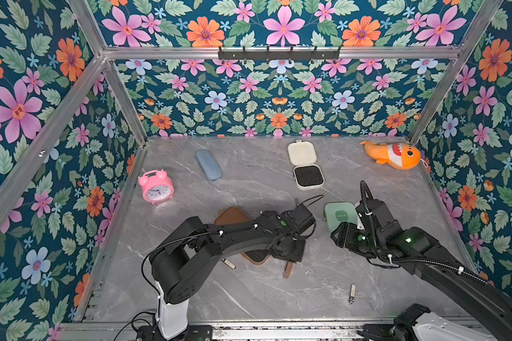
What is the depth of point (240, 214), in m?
0.980
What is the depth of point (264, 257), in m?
0.885
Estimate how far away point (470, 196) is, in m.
0.952
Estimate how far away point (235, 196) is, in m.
1.041
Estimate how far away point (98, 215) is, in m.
0.967
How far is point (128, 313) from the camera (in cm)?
80.8
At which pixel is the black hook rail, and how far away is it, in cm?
(244, 55), 93.8 cm
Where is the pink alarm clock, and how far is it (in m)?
(157, 187), 0.985 m
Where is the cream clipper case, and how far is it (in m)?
(308, 175), 1.098 m
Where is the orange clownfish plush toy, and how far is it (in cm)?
(398, 156), 105.5 cm
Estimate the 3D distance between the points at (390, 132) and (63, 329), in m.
1.348
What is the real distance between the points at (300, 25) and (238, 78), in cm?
28.6
